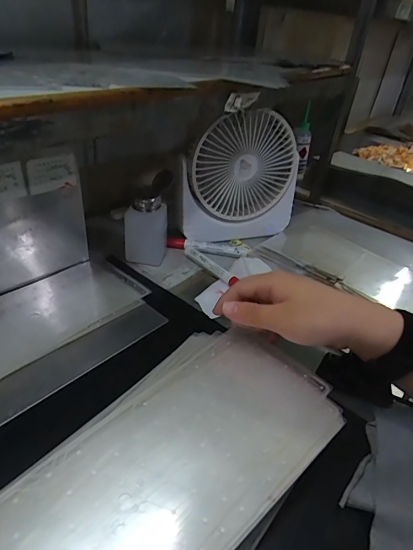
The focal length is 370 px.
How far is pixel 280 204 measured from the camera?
24.63 inches

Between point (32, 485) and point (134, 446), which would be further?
point (134, 446)

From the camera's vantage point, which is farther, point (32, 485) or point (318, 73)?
point (318, 73)

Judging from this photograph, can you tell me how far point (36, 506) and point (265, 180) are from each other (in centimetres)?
50.1

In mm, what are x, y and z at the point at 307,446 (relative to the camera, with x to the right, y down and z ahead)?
(81, 137, 294)

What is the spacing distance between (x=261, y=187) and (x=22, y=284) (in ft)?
1.220

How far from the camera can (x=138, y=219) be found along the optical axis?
515 millimetres

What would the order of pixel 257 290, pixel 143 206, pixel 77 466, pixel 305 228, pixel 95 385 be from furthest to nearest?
pixel 305 228, pixel 143 206, pixel 95 385, pixel 257 290, pixel 77 466

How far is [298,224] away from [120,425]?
1.673 feet

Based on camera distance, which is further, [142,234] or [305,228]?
[305,228]

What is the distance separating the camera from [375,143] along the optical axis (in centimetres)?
141.5

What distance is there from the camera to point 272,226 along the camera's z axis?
0.640 meters

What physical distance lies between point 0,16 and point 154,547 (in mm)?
578

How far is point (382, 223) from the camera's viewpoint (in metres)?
0.747

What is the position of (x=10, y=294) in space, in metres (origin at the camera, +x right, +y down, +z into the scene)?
(-0.241, 0.023, 0.455)

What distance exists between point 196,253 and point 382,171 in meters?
0.538

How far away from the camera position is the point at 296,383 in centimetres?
34.1

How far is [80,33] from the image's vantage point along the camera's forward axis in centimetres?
54.1

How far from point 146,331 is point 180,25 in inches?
20.83

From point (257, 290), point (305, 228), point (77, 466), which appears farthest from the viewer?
point (305, 228)

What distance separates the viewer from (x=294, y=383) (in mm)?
339

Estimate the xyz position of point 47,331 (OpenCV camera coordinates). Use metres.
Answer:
(-0.176, 0.062, 0.408)

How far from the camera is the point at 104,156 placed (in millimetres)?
657
